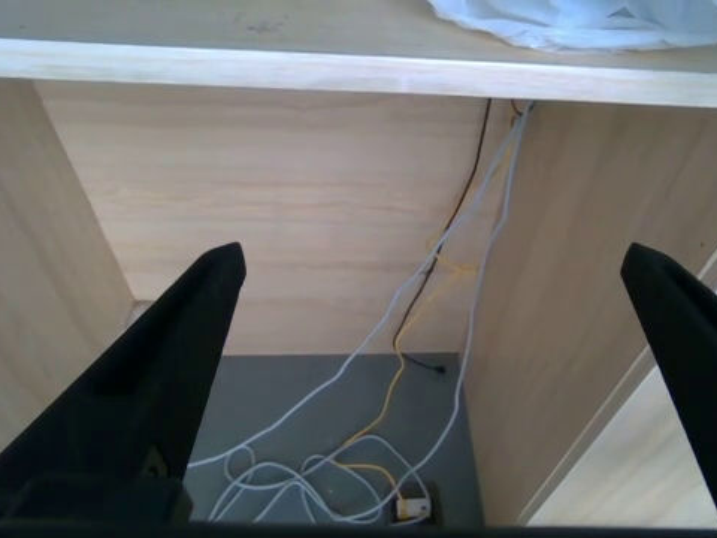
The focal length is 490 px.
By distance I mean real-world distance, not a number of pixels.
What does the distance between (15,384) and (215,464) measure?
0.458 m

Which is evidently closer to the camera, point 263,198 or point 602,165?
point 602,165

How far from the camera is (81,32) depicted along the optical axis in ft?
0.800

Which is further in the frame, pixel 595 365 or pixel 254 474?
pixel 254 474

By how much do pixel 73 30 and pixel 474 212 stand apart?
754 mm

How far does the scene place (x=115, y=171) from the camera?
864mm

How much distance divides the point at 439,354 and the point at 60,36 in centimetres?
108.5

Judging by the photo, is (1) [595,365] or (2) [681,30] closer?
(2) [681,30]

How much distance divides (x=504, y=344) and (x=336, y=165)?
42.9 centimetres

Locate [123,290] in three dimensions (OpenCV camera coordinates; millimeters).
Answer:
(-452, 46, 1019)

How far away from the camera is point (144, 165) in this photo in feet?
2.813

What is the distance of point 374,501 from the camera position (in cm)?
101.0

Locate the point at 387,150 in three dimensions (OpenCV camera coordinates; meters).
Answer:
(0.053, -0.193, 0.834)

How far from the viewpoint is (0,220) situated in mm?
707

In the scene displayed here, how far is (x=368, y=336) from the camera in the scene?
1172 millimetres

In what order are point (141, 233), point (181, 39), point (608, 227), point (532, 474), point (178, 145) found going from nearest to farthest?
point (181, 39), point (608, 227), point (532, 474), point (178, 145), point (141, 233)

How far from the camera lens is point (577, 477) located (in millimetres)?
626

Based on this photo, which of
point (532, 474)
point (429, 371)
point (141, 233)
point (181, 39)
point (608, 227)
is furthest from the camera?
point (429, 371)

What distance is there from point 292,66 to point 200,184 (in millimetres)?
690

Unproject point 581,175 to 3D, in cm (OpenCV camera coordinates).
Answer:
(27.5, -11.2, 59.2)

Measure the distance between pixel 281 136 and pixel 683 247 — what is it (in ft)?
1.988

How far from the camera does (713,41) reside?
10.19 inches

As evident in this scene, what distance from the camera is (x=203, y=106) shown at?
0.787m
